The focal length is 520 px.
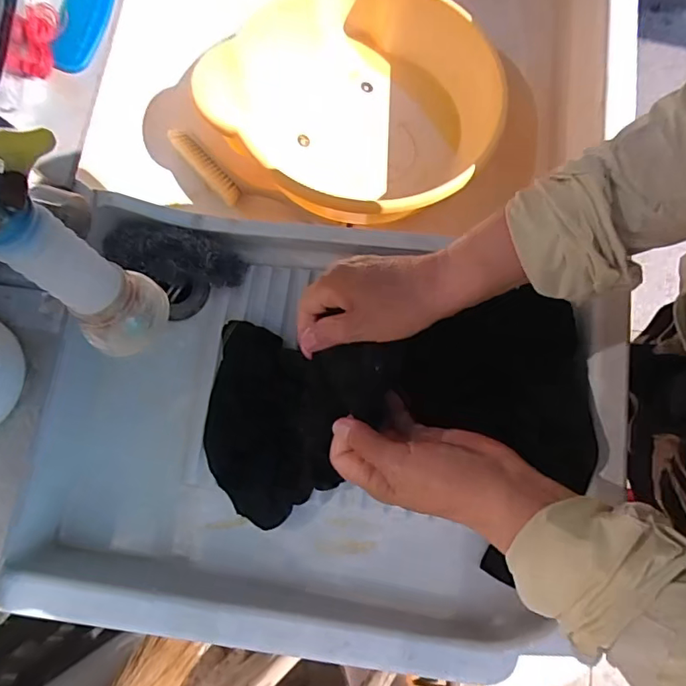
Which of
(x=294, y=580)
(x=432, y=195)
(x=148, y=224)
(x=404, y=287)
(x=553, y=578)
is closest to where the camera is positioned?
(x=553, y=578)

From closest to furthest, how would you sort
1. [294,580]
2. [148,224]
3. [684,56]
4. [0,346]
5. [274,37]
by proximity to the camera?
[0,346] → [294,580] → [148,224] → [274,37] → [684,56]

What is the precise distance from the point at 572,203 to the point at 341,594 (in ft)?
1.124

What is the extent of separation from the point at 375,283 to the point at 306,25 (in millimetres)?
480

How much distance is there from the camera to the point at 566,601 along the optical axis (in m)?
0.270

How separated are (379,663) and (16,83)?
56.5cm

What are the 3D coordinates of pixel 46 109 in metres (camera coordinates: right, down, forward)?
(-0.264, -0.208, 0.465)

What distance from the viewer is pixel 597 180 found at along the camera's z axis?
0.910ft

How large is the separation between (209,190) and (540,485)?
1.724 ft

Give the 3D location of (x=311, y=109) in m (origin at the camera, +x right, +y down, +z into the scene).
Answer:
(-0.040, -0.297, 0.665)

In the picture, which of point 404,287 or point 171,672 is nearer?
point 404,287

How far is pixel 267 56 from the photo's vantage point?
634 millimetres

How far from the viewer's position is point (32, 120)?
0.458m

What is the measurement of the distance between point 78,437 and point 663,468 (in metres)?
0.669

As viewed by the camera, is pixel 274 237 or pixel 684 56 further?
pixel 684 56

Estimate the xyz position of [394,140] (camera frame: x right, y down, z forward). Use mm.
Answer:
(66, -262, 673)

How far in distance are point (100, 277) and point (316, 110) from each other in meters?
0.502

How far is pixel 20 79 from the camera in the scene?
46.4cm

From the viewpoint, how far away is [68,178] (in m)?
0.451

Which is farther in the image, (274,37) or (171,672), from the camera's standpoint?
(274,37)

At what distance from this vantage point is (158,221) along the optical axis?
48.7 cm

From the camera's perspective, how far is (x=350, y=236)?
476 millimetres

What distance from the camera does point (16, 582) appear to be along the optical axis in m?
0.393
